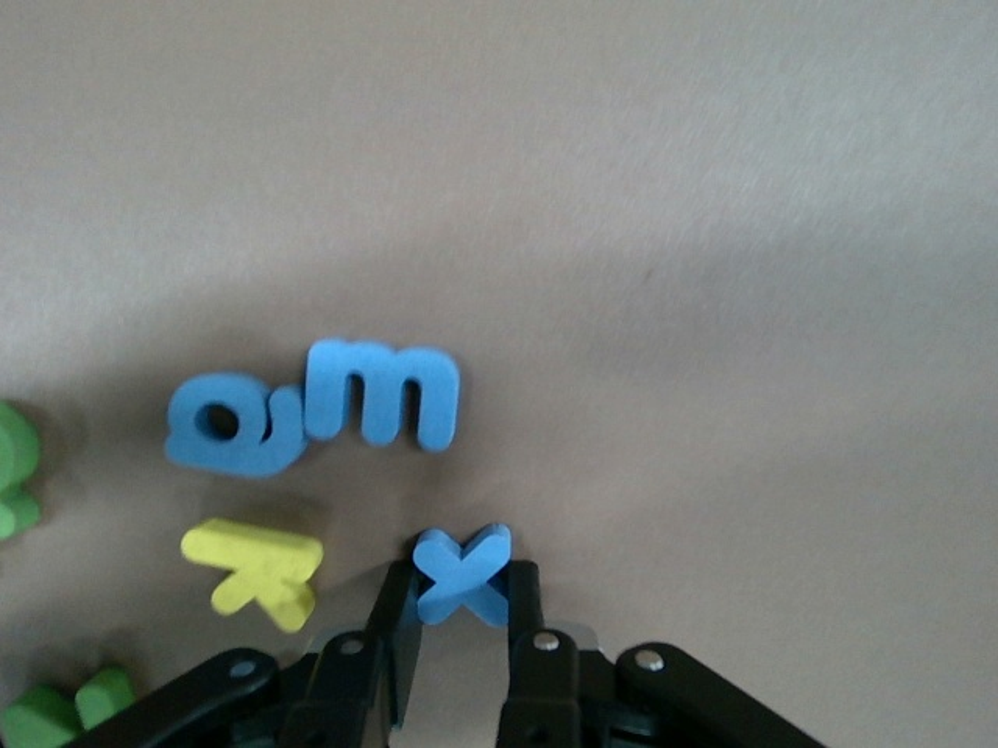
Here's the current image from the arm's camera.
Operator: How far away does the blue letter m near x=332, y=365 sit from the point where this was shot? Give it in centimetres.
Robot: Approximately 14.3 cm.
